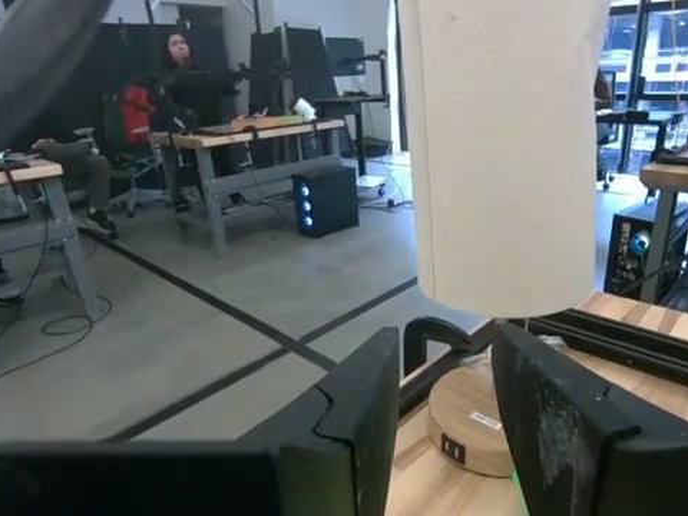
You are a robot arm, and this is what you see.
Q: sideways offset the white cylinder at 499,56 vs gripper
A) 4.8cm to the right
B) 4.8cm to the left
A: A)
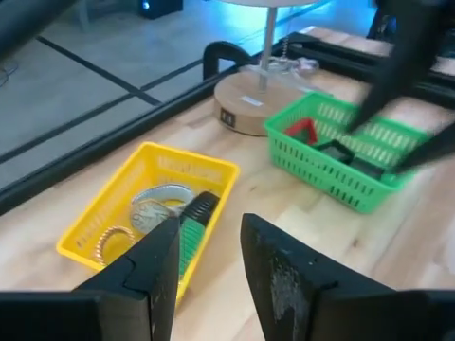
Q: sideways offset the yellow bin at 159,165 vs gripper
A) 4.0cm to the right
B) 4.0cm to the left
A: B)
